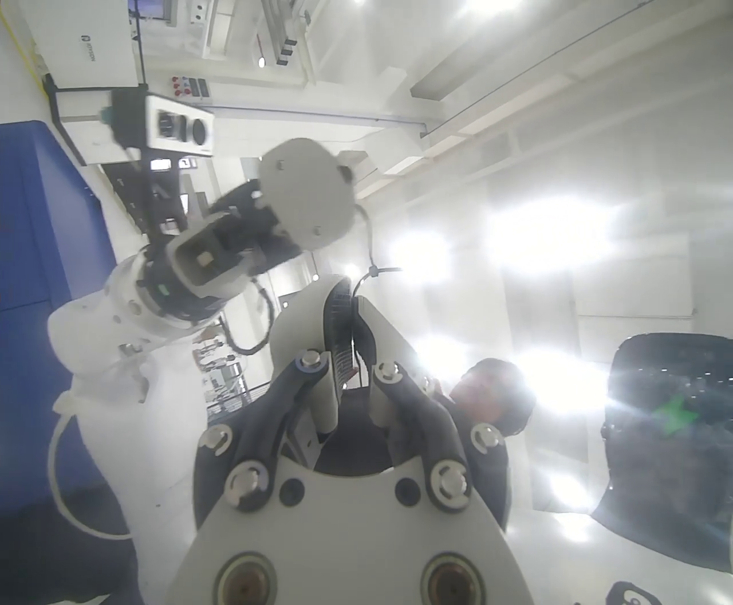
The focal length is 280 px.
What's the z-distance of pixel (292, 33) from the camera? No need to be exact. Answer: Estimated at 155 in.
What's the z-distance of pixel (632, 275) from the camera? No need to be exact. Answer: Estimated at 167 in.
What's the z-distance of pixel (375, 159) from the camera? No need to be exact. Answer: Estimated at 248 in.
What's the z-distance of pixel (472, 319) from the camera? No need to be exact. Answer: Estimated at 265 in.
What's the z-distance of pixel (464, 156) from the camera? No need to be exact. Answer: Estimated at 249 in.
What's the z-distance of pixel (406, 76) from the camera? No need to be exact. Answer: Estimated at 221 in.
